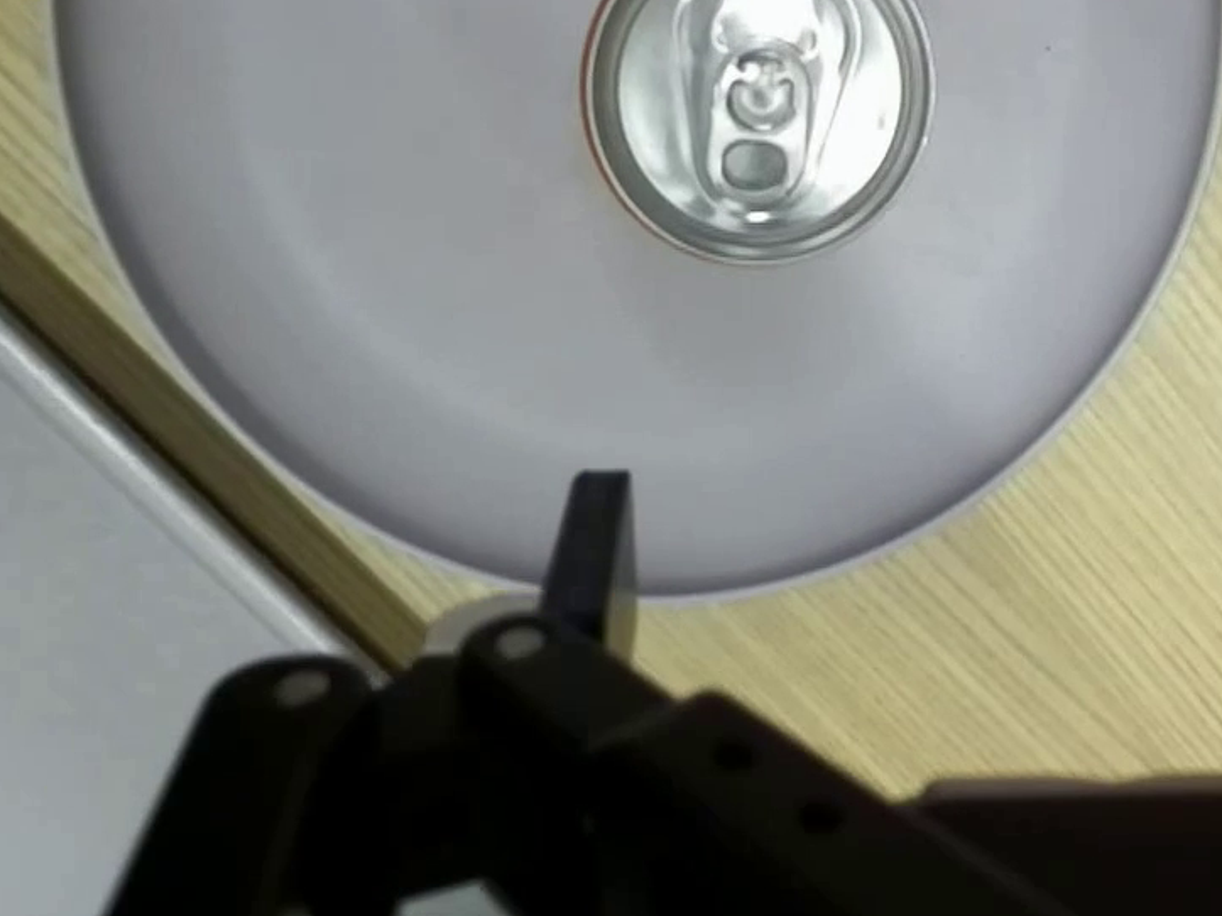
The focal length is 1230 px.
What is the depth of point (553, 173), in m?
0.30
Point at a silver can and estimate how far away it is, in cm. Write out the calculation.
Position in the image: (758, 71)
Edge pixels: (583, 84), (933, 84)
Span in pixels = 933 - 583 = 350 px
Actual span ~ 5.6 cm
Depth = focal length * actual span / span in pixels = 1230 * 5.6 / 350 = 19.7 cm
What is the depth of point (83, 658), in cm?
32.5
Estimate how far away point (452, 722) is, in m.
0.11
